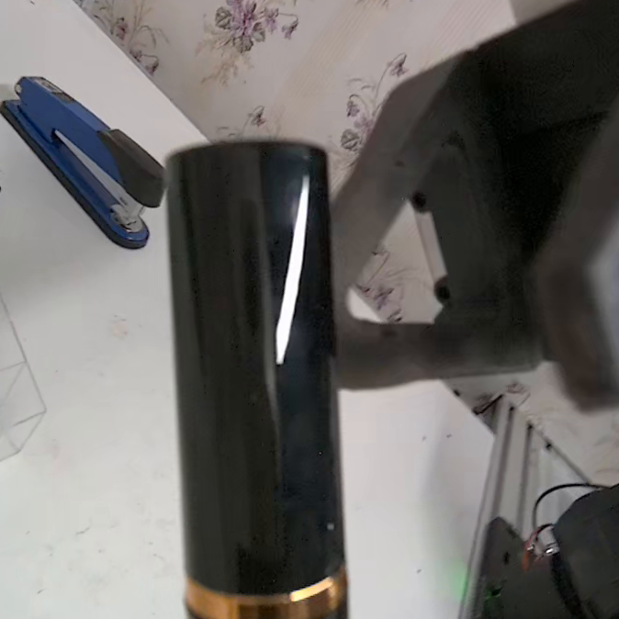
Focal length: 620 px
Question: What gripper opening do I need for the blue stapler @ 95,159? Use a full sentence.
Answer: The breadth of the blue stapler @ 95,159 is about 6.1 centimetres.

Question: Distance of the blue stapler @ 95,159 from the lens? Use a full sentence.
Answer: The blue stapler @ 95,159 is at a depth of 48.1 centimetres.

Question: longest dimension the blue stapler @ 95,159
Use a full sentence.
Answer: The longest side of the blue stapler @ 95,159 is approximately 13.7 centimetres.

